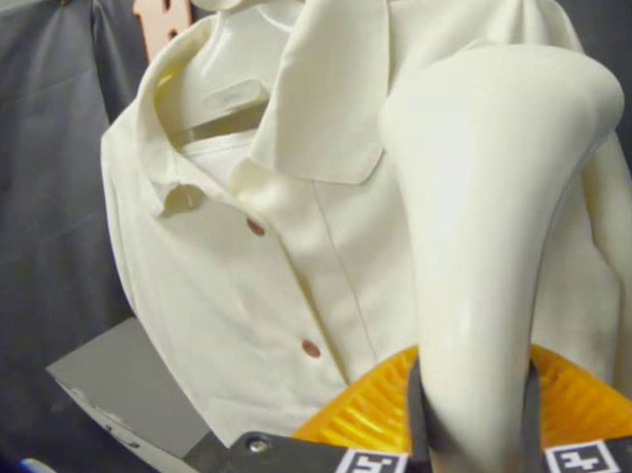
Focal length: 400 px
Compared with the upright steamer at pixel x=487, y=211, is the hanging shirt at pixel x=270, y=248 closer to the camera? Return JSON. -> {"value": false}
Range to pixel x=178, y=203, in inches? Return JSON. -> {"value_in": 10.7}
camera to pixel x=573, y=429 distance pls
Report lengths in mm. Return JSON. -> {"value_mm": 76}
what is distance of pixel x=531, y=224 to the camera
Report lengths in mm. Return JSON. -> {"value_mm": 101}
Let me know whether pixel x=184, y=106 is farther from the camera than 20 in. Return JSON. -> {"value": false}
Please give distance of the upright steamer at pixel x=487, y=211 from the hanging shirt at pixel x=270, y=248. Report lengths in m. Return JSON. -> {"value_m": 0.158}
